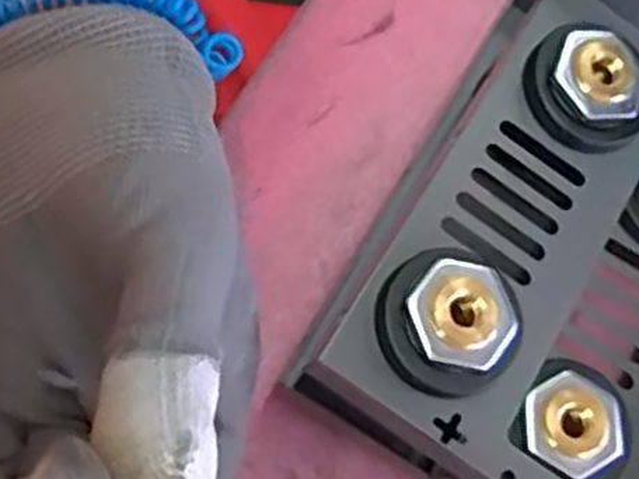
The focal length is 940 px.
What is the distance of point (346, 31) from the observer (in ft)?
1.090

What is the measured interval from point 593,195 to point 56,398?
0.527 ft

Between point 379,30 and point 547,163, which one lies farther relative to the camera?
point 379,30

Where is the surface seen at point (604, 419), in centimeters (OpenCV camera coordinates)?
(7.8, 4.9, 26.0)

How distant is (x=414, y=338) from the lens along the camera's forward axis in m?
0.239

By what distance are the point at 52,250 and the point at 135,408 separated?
0.058 metres

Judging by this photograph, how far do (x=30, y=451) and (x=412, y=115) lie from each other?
0.167 metres

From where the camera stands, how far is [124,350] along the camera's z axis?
176mm

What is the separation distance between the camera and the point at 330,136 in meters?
0.323

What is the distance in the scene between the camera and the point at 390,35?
0.334m

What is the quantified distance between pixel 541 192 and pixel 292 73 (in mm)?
102

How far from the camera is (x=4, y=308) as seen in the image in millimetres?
220

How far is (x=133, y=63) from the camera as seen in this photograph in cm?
21.0

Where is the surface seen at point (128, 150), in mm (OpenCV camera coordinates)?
(-40, -19, 195)

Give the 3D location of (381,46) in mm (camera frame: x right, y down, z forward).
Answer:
(22, -68, 334)

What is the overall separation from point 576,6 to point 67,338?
18.9 cm

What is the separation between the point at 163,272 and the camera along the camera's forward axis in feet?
0.596

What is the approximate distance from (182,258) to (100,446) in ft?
0.132

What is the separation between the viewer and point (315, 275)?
0.304m
